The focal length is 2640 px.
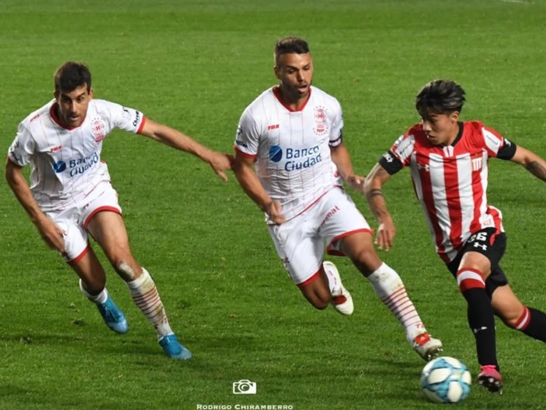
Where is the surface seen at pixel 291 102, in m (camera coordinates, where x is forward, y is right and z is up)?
(16.86, 0.12, 0.65)

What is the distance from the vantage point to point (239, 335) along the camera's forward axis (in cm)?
1755

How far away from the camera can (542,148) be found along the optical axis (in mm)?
31598

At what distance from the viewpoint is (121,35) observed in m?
54.7

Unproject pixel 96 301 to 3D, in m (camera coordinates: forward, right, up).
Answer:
(17.47, -1.17, -0.64)

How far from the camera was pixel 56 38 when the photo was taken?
53.2 metres

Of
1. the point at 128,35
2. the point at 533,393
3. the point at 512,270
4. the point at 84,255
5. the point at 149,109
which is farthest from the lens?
the point at 128,35

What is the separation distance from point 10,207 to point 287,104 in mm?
9491

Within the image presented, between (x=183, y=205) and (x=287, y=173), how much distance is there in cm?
933

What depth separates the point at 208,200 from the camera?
26.7m

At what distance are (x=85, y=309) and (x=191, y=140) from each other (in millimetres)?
2723

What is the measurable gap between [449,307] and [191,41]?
3392 centimetres

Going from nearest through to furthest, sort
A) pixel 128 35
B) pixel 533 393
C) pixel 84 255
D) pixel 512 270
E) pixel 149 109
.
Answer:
pixel 533 393
pixel 84 255
pixel 512 270
pixel 149 109
pixel 128 35

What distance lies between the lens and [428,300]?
19.3 meters

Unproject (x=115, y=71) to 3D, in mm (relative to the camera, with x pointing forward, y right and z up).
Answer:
(44724, -2670, 2261)

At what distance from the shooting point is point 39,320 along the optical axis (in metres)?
18.3

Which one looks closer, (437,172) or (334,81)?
(437,172)

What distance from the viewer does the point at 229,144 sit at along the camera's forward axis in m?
32.6

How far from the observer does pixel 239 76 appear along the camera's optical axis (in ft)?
143

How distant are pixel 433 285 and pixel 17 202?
7260 mm

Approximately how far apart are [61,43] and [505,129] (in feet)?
63.2

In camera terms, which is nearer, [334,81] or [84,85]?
[84,85]
